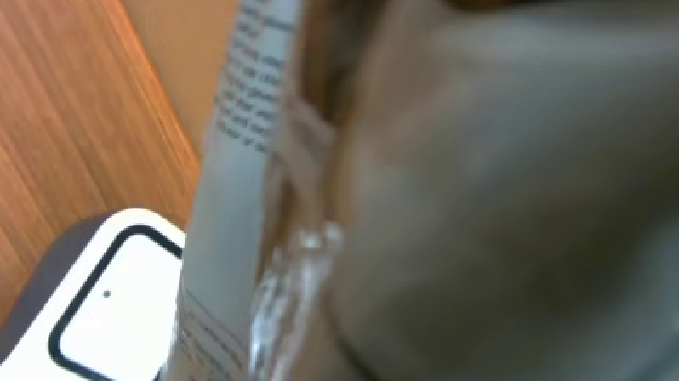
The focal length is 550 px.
Looking at point (121, 106) and point (16, 174), what sits nearer the lens is point (16, 174).
The estimated depth of point (188, 79) from the camera is 42.2 centimetres.
The z-distance from the camera to point (140, 262) is 29.4 centimetres.
From the viewpoint of this photo, point (65, 193) is 35.2 centimetres away.
Measured from the camera, point (12, 26) is 34.5 centimetres away.
Measured in 3D, the distance from point (140, 262) to point (16, 174) is 10.9 centimetres.
A straight line from point (121, 106) to point (65, 193) would be 8.2 centimetres long.
Judging by eye, point (114, 313) is 28.6 centimetres from the camera.
